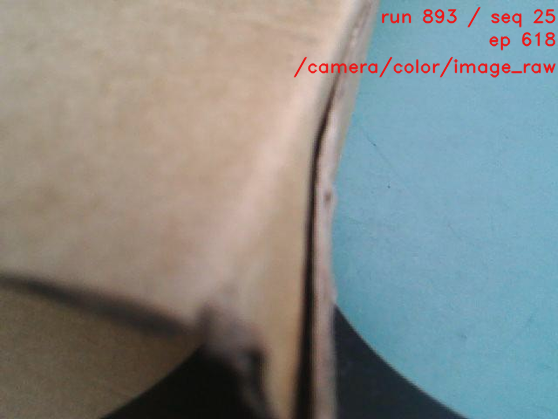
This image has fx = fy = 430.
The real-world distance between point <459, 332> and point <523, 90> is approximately 14 cm.
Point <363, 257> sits 24 cm from the camera.
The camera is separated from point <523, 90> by 25 cm.
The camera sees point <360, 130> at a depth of 26 cm.
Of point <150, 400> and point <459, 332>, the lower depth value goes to point <150, 400>.
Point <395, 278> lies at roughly 24 cm from the camera.
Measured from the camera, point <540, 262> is 23 cm away.
